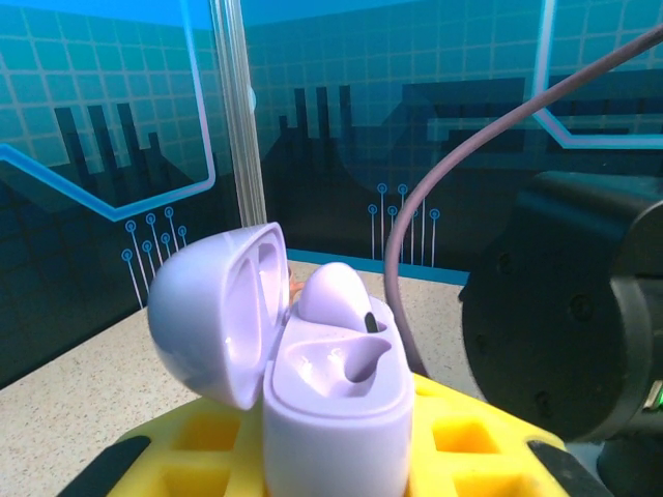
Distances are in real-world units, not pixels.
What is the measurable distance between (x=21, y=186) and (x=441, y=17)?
0.588 meters

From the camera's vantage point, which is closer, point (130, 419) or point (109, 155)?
point (130, 419)

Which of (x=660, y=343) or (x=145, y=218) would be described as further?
(x=145, y=218)

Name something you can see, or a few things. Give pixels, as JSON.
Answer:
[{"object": "open lilac charging case", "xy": [332, 393]}]

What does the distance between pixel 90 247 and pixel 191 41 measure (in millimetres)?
371

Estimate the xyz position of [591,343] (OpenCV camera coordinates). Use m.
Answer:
(0.058, 0.021, 0.090)

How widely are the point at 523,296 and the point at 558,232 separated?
0.068ft

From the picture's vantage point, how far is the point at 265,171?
2.613 ft

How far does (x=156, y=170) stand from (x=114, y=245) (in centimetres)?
13.5

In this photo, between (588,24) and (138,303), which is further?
(138,303)

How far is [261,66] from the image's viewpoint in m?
0.719

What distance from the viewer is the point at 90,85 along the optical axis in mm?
523

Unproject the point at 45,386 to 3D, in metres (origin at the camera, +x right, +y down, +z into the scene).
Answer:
(-0.327, 0.159, 0.456)

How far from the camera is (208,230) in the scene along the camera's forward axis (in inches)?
29.22

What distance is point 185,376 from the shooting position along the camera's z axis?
0.187 feet

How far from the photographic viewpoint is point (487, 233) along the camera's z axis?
2.124ft

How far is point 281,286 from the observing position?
0.279 feet

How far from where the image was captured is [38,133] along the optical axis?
18.68 inches
